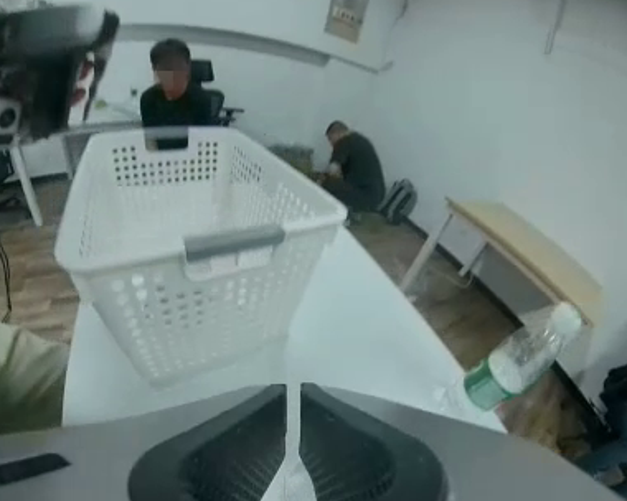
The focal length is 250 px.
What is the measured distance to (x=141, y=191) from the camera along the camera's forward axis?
0.405 meters

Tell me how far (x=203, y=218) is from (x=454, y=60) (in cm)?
283.7

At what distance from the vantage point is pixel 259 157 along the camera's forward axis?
0.380 meters

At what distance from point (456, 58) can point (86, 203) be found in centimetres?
301.7

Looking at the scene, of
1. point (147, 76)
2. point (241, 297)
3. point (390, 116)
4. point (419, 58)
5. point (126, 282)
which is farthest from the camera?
point (390, 116)

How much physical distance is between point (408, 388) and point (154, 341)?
0.357 m

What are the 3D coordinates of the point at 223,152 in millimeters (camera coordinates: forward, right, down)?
(458, -173, -195)

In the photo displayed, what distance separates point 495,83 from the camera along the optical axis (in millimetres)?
1738

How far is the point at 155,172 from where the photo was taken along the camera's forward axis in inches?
15.97

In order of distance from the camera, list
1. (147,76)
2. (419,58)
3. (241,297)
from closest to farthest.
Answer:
(241,297) < (147,76) < (419,58)

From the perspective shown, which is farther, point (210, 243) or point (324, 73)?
point (324, 73)

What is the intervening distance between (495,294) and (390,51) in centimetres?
288.8

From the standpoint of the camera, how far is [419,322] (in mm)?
470

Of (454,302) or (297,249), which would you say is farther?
(454,302)

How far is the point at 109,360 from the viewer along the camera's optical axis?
10.13 inches

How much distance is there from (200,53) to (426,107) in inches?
90.76

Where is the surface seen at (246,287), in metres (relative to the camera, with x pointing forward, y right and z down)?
(0.233, -0.064, 0.036)

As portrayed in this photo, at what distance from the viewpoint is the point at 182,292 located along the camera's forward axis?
186 millimetres

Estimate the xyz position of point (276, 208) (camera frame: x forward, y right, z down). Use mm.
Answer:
(361, -54, -62)

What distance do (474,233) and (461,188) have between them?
439mm

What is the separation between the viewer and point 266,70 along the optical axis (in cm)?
227.4

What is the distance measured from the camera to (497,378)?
0.827 feet

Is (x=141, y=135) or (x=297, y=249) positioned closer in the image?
(x=297, y=249)
